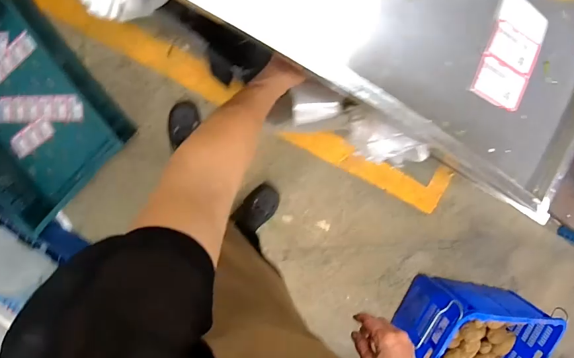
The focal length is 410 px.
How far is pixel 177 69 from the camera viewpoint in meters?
1.154

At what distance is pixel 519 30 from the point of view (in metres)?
0.432

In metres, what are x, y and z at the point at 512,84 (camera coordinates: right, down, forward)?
(0.286, -0.117, 0.450)

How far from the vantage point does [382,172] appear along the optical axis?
1.322 metres

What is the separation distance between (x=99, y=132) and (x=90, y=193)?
0.724 feet

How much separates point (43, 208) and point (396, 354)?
1092mm

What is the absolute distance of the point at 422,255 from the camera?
1477mm

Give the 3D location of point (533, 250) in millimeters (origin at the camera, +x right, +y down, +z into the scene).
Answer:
(1144, 364, 1640)

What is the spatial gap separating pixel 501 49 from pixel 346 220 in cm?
97.4

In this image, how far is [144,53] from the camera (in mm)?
1169

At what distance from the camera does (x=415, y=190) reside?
1.379 metres

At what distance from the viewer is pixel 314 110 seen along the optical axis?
1.973 feet

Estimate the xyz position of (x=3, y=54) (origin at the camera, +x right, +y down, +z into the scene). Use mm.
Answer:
(-878, -348, 980)

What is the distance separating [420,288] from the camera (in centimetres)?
145.3

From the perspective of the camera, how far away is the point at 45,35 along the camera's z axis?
3.248 feet
